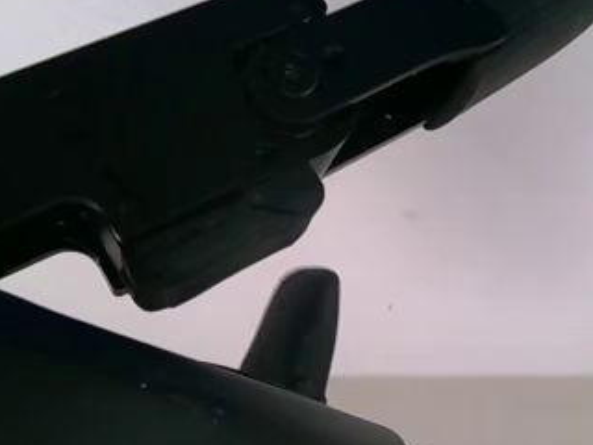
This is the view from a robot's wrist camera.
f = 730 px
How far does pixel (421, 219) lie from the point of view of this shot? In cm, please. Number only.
35.9
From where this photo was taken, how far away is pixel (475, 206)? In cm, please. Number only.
34.6
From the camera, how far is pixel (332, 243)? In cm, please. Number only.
38.3
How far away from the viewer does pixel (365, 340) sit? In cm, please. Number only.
47.0
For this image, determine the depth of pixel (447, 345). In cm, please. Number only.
46.8
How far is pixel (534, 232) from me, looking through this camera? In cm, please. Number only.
35.8
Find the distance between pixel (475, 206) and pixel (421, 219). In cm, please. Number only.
2.8
